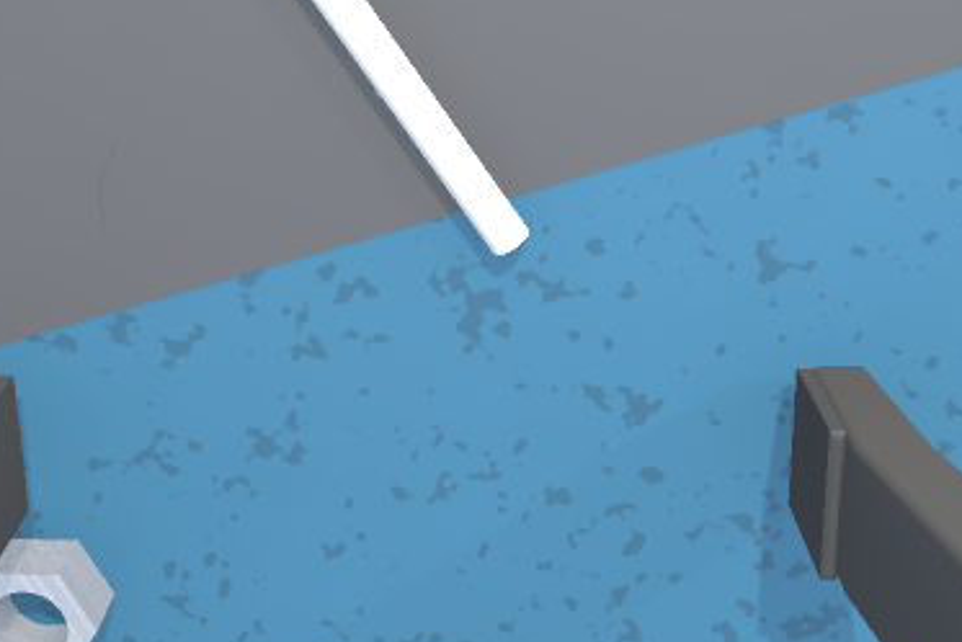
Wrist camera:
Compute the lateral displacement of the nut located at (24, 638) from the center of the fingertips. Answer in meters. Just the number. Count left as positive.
0.052

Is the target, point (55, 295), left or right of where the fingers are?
left

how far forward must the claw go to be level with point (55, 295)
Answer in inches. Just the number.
0.2

